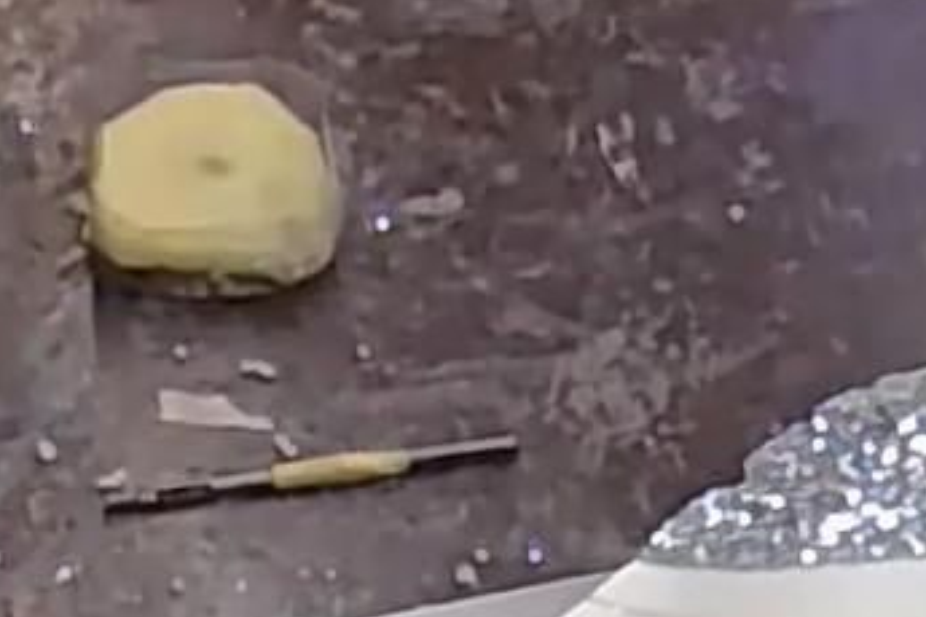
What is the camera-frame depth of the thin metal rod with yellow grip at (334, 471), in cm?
44.4
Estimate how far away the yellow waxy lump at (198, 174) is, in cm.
48.4
